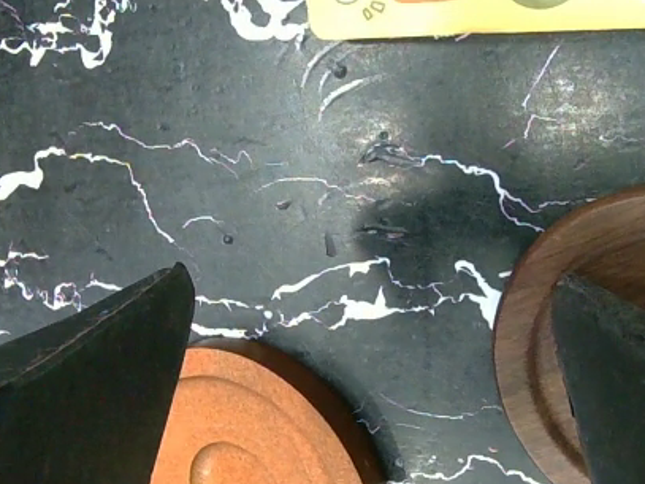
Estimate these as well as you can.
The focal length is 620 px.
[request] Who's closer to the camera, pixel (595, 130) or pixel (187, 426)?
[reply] Pixel (595, 130)
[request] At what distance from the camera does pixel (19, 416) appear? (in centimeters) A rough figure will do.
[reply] 8cm
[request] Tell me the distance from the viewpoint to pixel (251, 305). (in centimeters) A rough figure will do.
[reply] 21cm
